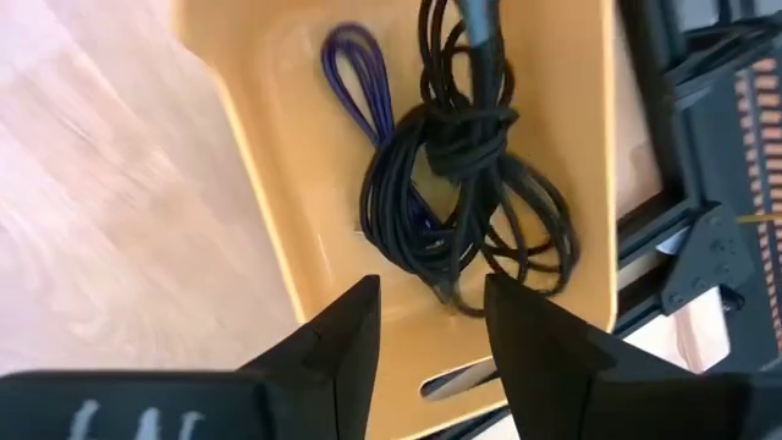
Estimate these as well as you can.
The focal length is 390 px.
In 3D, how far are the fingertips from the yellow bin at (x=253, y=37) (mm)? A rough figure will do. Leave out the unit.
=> 145
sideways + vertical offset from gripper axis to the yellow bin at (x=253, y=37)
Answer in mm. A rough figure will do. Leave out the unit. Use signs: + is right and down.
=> -74, -72
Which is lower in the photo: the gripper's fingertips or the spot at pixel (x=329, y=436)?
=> the spot at pixel (x=329, y=436)
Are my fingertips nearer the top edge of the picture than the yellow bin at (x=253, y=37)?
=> no
